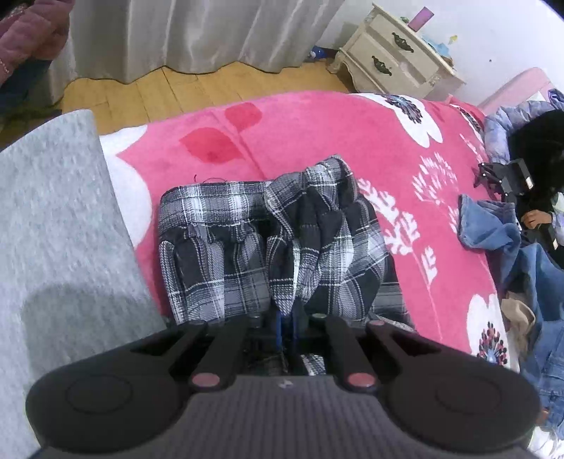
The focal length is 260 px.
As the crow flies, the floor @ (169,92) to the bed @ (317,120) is eighty centimetres.
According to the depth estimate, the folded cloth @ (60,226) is eleven centimetres from the camera.
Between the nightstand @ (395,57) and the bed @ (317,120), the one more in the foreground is the bed.
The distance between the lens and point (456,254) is thirty-three centimetres.
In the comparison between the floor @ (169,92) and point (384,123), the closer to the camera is point (384,123).
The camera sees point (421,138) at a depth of forty-one centimetres.
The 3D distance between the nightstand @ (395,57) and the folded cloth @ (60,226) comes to one hundred thirty-five centimetres.
